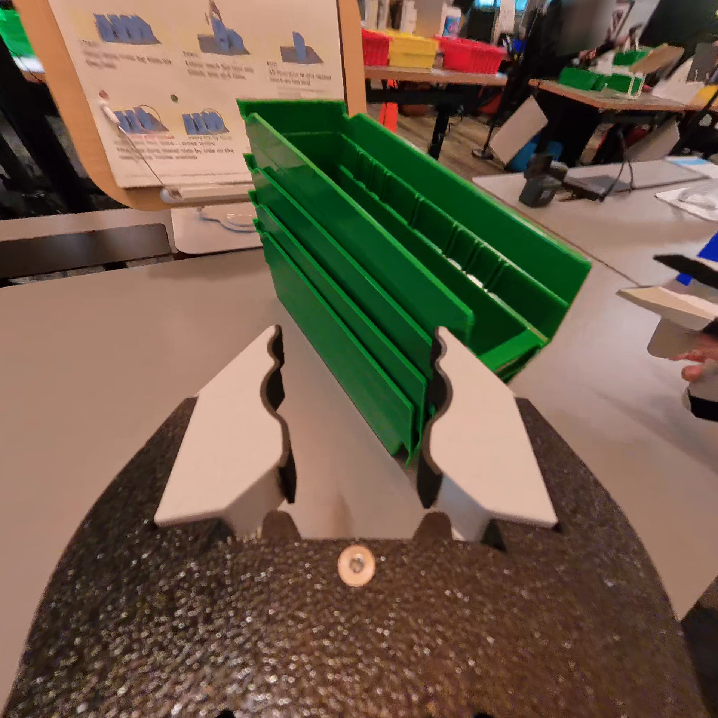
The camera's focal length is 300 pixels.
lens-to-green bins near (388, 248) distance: 16 centimetres
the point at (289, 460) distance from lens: 7 centimetres
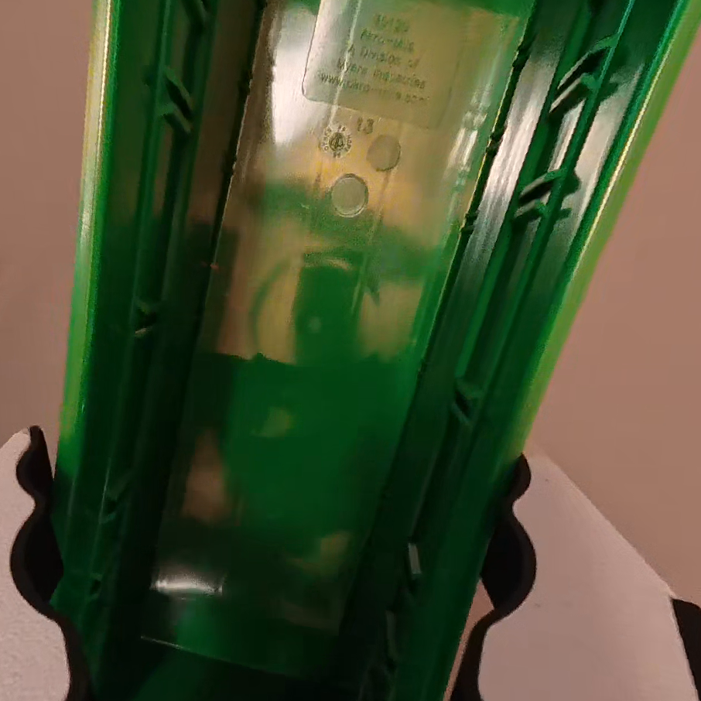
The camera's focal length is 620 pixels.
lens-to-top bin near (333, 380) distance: 19 centimetres
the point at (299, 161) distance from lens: 19 centimetres
